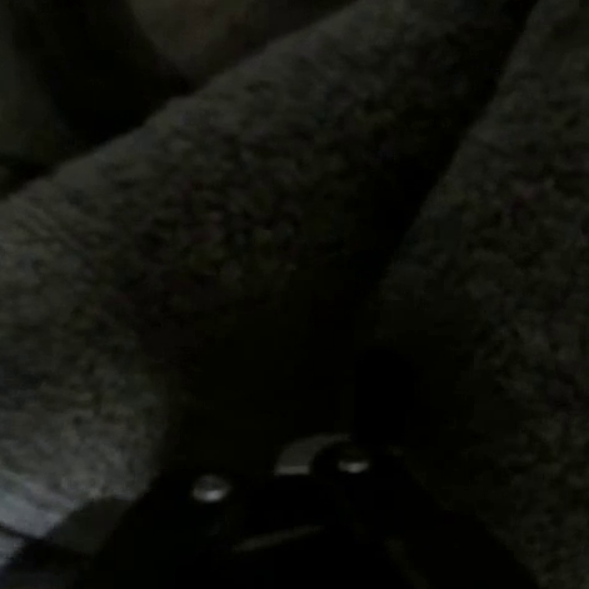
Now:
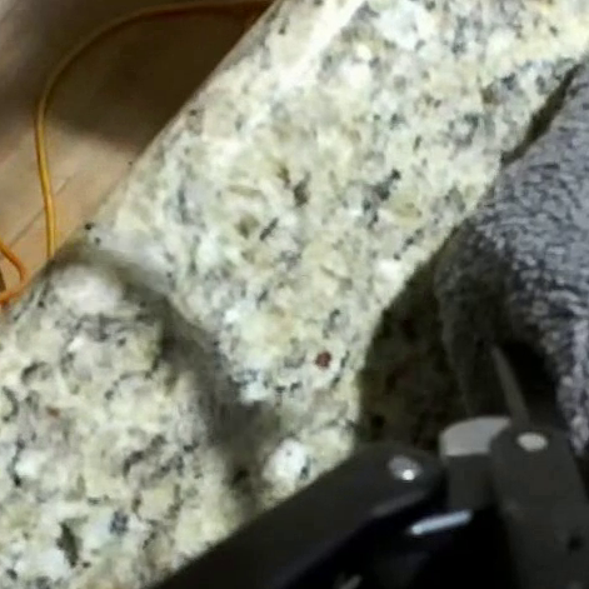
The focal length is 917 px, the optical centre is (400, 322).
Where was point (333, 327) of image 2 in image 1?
out of view
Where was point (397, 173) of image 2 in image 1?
out of view
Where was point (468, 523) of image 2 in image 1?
on the gripper
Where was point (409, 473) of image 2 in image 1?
on the gripper
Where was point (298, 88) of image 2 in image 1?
out of view
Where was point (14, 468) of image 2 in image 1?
out of view
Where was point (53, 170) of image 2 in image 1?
out of view
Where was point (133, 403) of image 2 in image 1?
out of view
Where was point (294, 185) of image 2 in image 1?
out of view
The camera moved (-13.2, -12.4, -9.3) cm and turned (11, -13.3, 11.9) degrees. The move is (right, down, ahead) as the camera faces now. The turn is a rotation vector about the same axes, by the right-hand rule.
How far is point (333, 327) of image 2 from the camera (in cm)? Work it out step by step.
In image 1: out of view, so can't triangulate
Estimated depth ≈ 21.5 cm
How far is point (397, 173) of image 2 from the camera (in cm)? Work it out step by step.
In image 1: out of view, so can't triangulate
Estimated depth ≈ 21.9 cm
